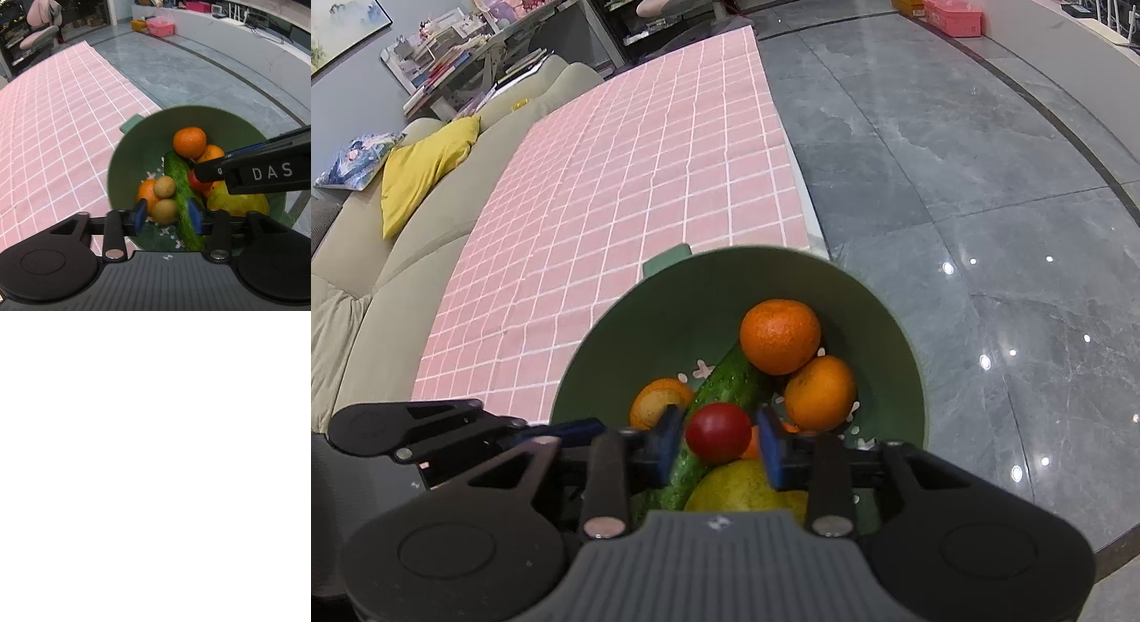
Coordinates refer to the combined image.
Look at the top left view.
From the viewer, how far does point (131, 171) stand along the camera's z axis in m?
0.23

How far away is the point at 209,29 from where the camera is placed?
1269mm

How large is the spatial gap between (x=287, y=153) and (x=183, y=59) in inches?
56.99

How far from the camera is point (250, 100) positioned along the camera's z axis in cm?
95.1

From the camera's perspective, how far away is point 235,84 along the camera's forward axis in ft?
3.44

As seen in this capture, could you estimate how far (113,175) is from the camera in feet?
0.63

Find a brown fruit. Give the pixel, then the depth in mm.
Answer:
[164, 211], 181 mm

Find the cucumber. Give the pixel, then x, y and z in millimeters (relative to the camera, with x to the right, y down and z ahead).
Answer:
(179,172), at (29, 21, 215)

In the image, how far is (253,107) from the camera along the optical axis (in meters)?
0.92

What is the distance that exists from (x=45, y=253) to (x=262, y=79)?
4.812 feet

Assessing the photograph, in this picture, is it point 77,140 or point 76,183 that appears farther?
point 77,140

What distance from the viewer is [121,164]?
20.8 centimetres

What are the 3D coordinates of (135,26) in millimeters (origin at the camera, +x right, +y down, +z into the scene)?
(-289, -1638, 1826)

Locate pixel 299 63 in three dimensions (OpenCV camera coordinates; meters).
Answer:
(0.942, -0.630, 0.773)

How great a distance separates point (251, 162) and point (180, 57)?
1484mm

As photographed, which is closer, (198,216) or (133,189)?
(198,216)

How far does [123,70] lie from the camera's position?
49.27 inches

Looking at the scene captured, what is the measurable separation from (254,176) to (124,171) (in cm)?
16.1

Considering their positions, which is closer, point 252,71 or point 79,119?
point 79,119
